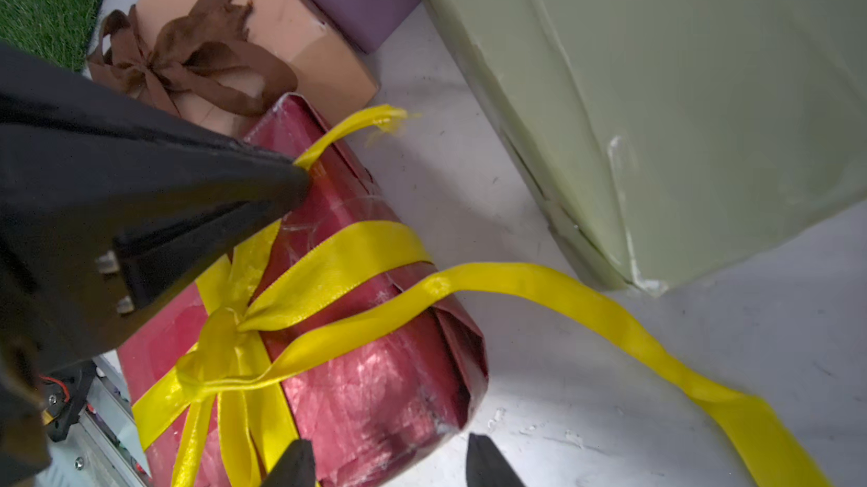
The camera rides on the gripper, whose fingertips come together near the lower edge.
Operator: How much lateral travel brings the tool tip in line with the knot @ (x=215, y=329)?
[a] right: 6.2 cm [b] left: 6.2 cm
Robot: b
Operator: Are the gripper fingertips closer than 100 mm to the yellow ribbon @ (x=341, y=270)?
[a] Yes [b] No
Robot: a
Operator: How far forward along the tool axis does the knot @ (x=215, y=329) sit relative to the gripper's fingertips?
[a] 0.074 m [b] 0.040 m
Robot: b
